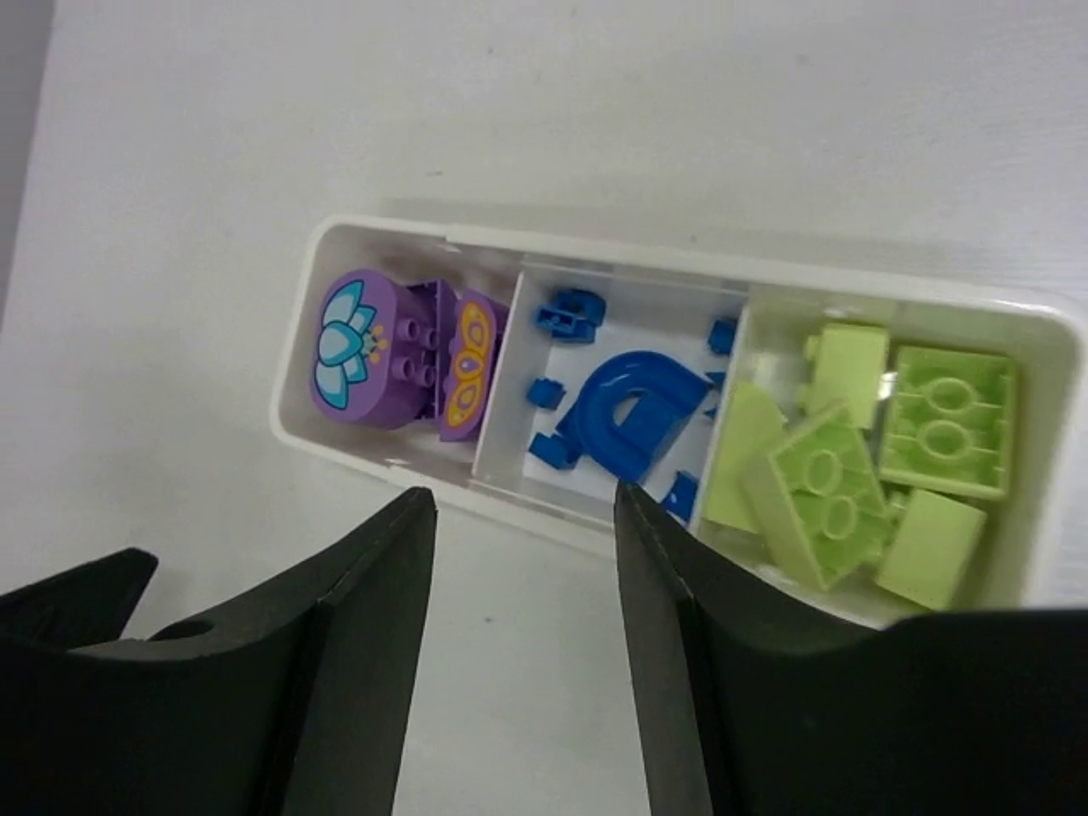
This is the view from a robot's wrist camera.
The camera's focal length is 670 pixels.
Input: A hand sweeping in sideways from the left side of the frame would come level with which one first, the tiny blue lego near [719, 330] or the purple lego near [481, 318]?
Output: The purple lego.
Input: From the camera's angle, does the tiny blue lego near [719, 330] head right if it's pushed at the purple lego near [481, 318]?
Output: No.
